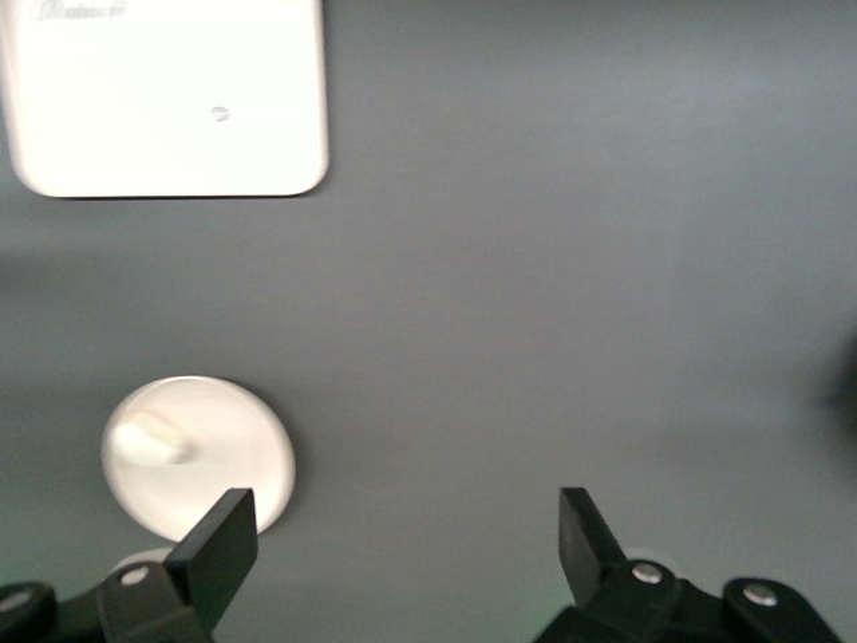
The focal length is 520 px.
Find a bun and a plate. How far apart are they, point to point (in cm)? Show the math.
Bun: at (149, 437), depth ≈ 53.4 cm
Plate: at (221, 462), depth ≈ 57.4 cm
Gap across the image ≈ 7.0 cm
Depth gap = 57.4 - 53.4 = 4.0 cm
Distance = √(gap across the image² + depth gap²) = √(7.0² + 4.0²) = 8.1 cm
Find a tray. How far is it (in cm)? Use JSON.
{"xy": [169, 95], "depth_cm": 50.5}
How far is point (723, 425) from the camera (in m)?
0.569
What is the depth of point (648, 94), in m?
0.503
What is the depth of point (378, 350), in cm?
55.5
